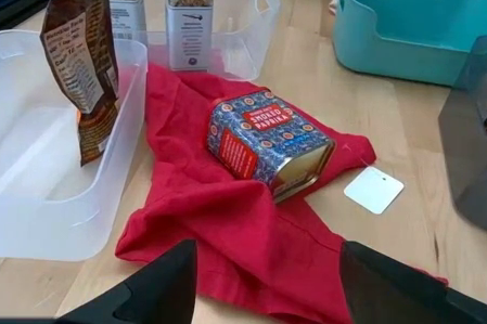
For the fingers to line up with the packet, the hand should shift 4.4 inches left.
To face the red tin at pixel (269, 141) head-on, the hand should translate 0.7 inches right and 0.3 inches up.
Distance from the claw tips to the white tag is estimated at 8.7 inches.
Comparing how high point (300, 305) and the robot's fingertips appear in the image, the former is lower.
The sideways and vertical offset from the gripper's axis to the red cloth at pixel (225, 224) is 0.5 inches left and 1.4 inches down.
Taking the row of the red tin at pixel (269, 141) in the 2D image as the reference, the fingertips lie below it.
